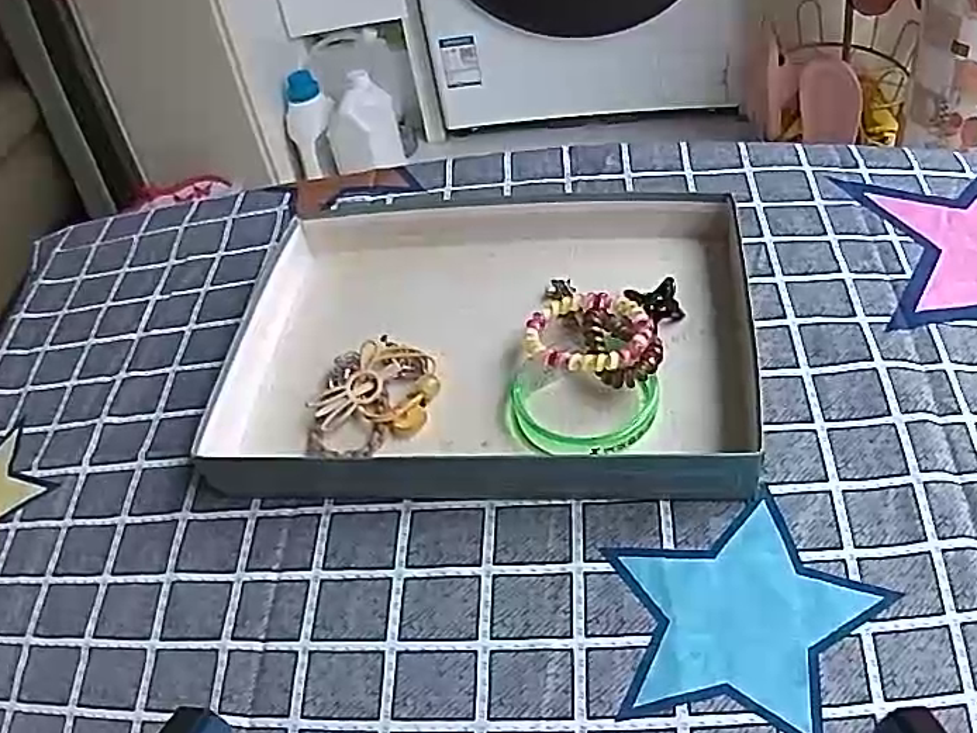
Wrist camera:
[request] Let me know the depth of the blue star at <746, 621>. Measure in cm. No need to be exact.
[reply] 38 cm from the camera.
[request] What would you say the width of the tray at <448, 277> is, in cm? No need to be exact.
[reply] Around 30 cm, I'd say.
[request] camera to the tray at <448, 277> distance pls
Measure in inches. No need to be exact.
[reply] It's about 21 in away.
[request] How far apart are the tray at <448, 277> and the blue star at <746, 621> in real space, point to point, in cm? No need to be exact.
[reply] It comes to 29 cm.
